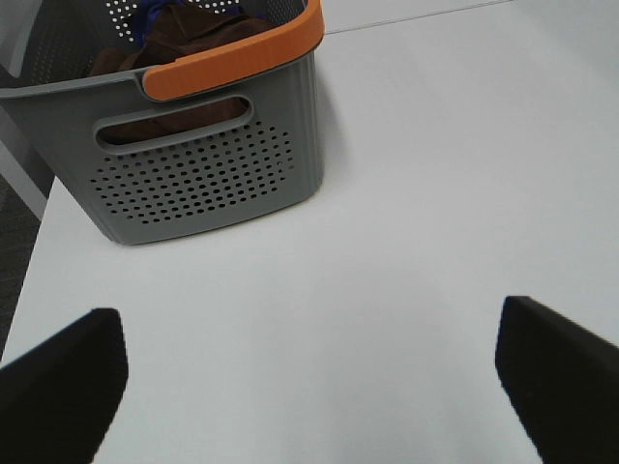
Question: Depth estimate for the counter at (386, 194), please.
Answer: Approx. 48.5cm.

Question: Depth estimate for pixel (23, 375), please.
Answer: Approx. 8.5cm.

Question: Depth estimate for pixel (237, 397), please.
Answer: Approx. 36.5cm.

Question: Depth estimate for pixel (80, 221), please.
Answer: Approx. 50.8cm.

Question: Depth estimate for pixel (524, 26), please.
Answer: Approx. 66.1cm.

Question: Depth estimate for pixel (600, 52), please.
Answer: Approx. 60.2cm.

